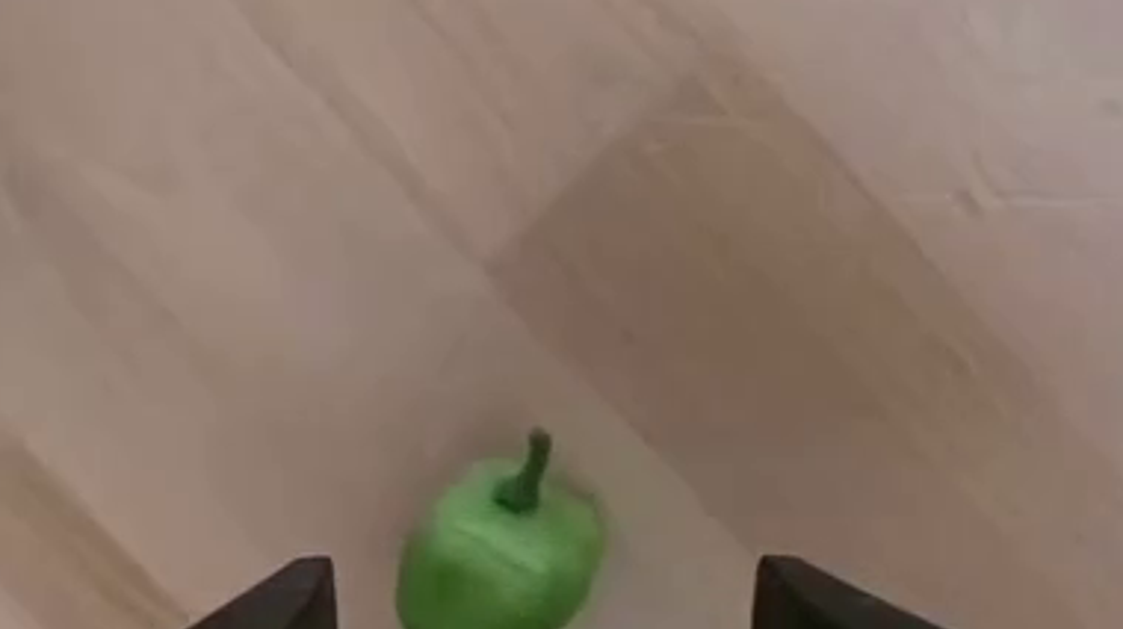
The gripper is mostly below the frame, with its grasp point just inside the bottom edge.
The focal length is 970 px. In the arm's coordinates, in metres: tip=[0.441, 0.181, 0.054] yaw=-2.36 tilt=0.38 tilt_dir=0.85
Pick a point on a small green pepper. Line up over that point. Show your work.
Small green pepper: pixel (500, 559)
Going straight down, the gripper lands at: (661, 435)
Error right in the picture: about -0.018 m
Error up in the picture: about -0.013 m
Picture right, in the arm's axes = (cos(yaw), sin(yaw)) = (cos(-2.36), sin(-2.36)) = (-0.710, -0.704)
Picture up, in the arm's axes = (-sin(yaw), cos(yaw)) = (0.704, -0.710)
Move = error right * picture right + error up * picture up = -0.018 * (-0.710, -0.704) + (-0.013) * (0.704, -0.710) = (0.004, 0.022) m
Target = tip + move = (0.441, 0.181) + (0.004, 0.022) = (0.445, 0.203) m
Length of the move = sqrt(0.004^2 + 0.022^2) = 0.022 m
Lined up before moving (within 0.02 m)? 0.022 >= 0.02, so no
